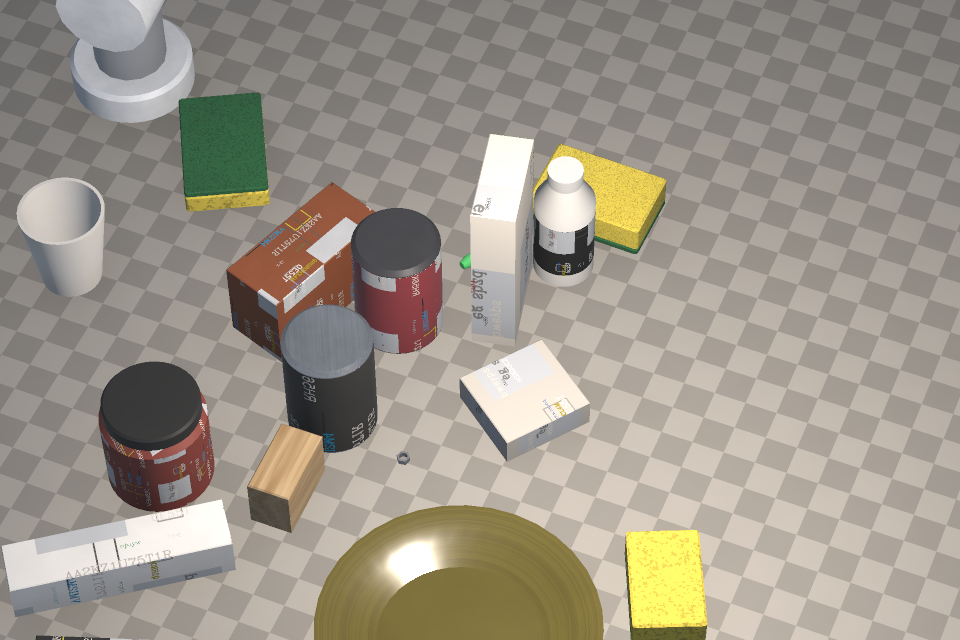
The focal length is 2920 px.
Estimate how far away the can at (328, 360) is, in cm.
250.3
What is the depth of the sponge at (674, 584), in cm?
230.5
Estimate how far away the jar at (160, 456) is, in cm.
236.8
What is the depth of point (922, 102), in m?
2.625
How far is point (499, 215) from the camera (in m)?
2.331
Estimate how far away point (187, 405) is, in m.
2.300
